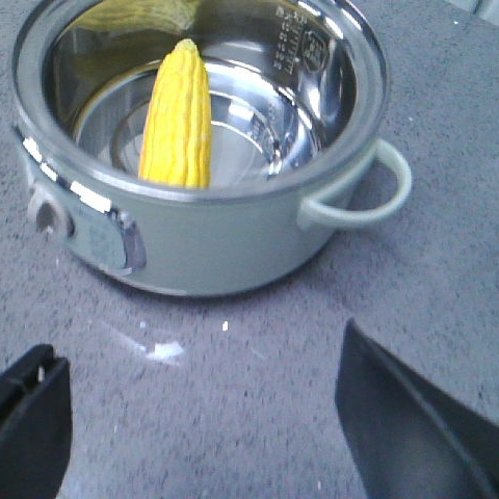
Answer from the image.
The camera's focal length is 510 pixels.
need to line up on the pot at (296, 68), how much each way
[A] right: 76 millimeters, down: 54 millimeters
[B] right: 76 millimeters, up: 54 millimeters
[C] left: 76 millimeters, down: 54 millimeters
[D] left: 76 millimeters, up: 54 millimeters
B
On which side, left or right, of the fingers is the yellow corn at (177, 132)?
[A] left
[B] right
A
From the camera, how far is the yellow corn at (177, 132)?
[A] 346 millimeters
[B] 84 millimeters
[C] 216 millimeters
[D] 134 millimeters
A
In the end effector frame, what up/down move lines me up with the yellow corn at (177, 132)? In millimeters, please.
up: 16 millimeters
How far forward of the tool tip is the pot, along the tool axis?
[A] 681 millimeters
[B] 322 millimeters
B
